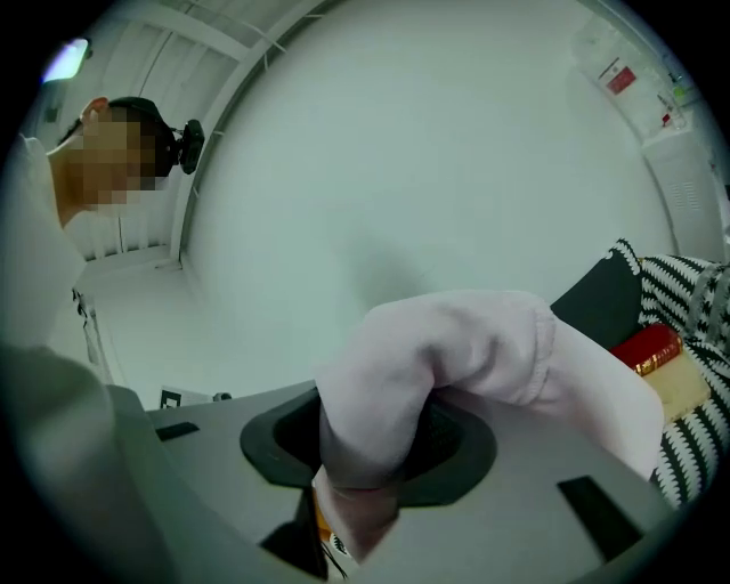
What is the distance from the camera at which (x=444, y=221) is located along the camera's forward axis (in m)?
0.525

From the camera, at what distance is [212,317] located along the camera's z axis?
134.4 centimetres

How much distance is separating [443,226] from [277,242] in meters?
0.757

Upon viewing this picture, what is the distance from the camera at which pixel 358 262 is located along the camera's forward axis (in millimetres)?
673

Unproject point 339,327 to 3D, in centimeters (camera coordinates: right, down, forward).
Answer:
(-13.0, 17.0, 78.2)

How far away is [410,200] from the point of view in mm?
548

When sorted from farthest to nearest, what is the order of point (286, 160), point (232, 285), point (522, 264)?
point (232, 285)
point (286, 160)
point (522, 264)

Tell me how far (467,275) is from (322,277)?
58.0 cm

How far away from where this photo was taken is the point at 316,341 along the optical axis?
2.804 ft

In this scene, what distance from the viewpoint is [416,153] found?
49.4 centimetres

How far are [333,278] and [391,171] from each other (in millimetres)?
481

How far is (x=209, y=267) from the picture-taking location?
1.124 meters

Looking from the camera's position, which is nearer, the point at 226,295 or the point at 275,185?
the point at 275,185

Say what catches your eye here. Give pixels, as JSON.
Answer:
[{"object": "sofa", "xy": [689, 343]}, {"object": "pink cloth", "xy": [422, 378]}]

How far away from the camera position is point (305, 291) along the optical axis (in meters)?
0.800

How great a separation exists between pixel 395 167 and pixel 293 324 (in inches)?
34.41

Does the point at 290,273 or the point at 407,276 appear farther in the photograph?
the point at 290,273

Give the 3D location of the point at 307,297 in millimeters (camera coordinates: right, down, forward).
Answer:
(-289, 28, 804)
